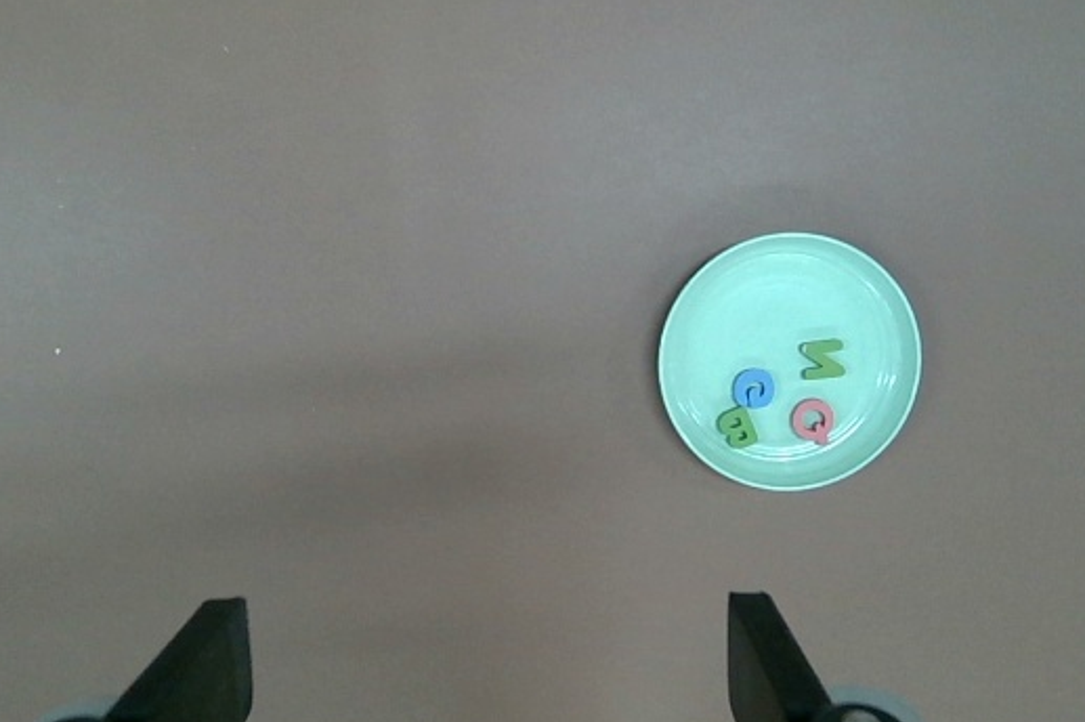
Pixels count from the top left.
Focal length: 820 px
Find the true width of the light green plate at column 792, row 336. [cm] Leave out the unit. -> 20.0
